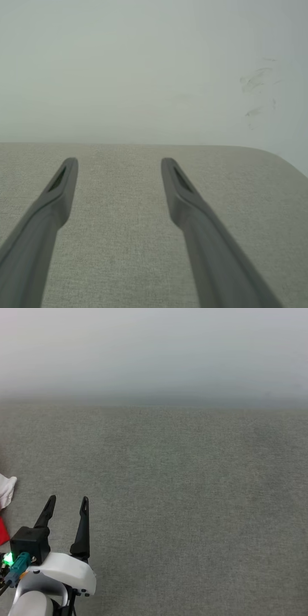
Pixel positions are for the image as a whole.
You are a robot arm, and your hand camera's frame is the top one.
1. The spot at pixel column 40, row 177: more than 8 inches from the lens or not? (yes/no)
yes
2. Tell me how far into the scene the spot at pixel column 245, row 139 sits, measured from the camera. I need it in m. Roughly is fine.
The spot at pixel column 245, row 139 sits about 0.70 meters away.
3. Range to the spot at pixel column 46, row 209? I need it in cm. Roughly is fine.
Roughly 7 centimeters.
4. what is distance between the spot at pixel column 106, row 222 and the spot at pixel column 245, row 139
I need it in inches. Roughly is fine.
approx 22 inches
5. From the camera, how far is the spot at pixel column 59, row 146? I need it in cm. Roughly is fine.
Depth: 45 centimeters.
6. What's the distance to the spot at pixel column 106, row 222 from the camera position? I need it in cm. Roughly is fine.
27 centimeters or so.
